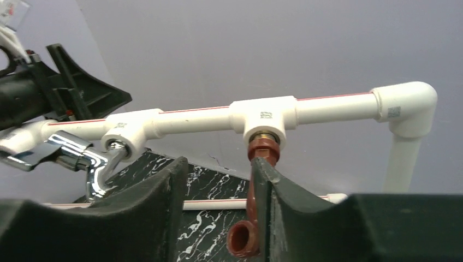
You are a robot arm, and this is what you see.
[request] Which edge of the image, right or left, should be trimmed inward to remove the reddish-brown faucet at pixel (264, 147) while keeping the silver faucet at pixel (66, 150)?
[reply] Right
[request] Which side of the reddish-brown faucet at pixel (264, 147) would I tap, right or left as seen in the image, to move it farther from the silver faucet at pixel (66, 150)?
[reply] Left
